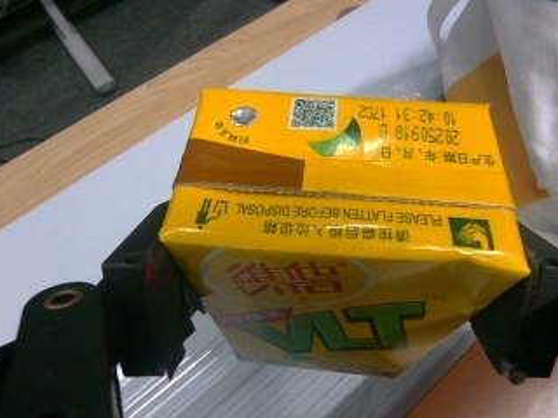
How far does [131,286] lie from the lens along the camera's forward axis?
66 millimetres

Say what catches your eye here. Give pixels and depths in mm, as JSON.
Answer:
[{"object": "yellow drink carton", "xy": [337, 253], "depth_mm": 64}]

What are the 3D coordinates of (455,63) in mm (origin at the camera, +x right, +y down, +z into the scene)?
(119, -98, 250)

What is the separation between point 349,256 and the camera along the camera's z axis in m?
0.064

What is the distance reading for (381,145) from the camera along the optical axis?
7.3cm

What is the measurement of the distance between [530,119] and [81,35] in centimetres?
172.5

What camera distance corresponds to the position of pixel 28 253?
0.296 metres

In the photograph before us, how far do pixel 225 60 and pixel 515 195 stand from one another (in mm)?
322

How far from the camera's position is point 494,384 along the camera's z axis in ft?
0.545

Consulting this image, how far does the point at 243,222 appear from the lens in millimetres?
67

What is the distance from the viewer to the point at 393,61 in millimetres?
356

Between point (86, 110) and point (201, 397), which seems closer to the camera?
point (201, 397)

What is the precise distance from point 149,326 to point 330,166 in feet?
0.145

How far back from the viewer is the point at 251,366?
237mm

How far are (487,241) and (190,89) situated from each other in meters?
0.379

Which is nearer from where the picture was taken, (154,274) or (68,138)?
(154,274)

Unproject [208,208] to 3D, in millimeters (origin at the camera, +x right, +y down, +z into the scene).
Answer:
(-13, 0, 69)

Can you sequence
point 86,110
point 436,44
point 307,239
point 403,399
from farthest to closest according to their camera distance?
point 86,110 → point 436,44 → point 403,399 → point 307,239
